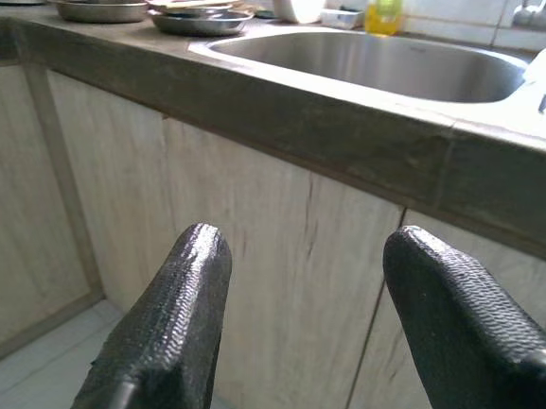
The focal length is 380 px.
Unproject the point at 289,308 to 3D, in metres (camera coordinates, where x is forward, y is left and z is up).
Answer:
(0.573, -0.024, -0.155)

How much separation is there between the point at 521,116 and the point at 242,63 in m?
0.31

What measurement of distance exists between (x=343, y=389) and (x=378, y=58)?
66.0cm

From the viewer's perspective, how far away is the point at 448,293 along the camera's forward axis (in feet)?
0.23

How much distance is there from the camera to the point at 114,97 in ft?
2.21

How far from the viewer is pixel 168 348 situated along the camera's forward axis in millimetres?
59

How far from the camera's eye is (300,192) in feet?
1.51

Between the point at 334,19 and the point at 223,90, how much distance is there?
1.709ft

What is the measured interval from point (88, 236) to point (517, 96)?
1.05 m

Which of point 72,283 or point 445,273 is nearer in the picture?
point 445,273

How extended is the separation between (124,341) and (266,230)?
47.3cm

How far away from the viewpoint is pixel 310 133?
1.283 ft

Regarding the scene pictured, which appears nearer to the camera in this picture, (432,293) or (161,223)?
(432,293)

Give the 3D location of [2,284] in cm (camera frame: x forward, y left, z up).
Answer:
(96.7, 68.1, -20.3)

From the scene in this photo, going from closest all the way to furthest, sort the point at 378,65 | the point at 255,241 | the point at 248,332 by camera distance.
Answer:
the point at 255,241
the point at 248,332
the point at 378,65

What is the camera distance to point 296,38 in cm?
78.7

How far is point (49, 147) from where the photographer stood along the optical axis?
91.9 cm

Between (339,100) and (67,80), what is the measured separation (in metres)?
0.65

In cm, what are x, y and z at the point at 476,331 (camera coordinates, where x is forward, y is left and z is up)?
(6.2, -3.3, -2.1)

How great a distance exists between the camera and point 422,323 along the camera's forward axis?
8.1 cm

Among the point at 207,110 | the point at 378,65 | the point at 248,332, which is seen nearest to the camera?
the point at 207,110

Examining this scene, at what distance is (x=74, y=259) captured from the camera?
1095 mm
